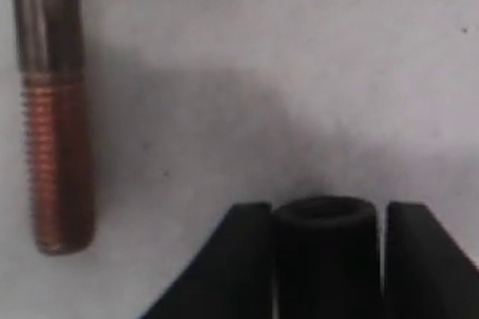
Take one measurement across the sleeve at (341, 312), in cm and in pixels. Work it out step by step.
Physical size: about 1.6 cm
Opposite edges: (278, 317), (384, 309)
Size in pixels = sqrt((384 - 278)^2 + (317 - 309)^2) = 106 px
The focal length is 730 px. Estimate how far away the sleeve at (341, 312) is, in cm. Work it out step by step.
Distance = focal length * physical size / size in pixels = 730 * 1.6 / 106 = 11.0 cm
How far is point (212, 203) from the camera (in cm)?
11.6
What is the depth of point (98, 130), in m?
0.112
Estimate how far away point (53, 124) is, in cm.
10.3
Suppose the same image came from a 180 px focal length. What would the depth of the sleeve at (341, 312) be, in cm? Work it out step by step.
Distance = focal length * physical size / size in pixels = 180 * 1.6 / 106 = 2.7 cm
